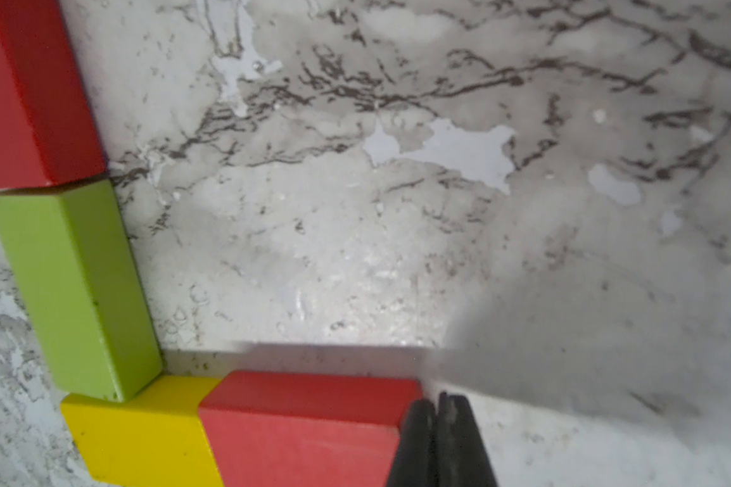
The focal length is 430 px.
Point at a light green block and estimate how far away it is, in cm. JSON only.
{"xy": [59, 226], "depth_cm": 11.1}
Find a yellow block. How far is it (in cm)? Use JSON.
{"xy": [143, 445], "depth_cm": 12.7}
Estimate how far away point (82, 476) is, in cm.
17.5
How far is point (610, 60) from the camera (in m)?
0.077
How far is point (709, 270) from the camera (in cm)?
8.2
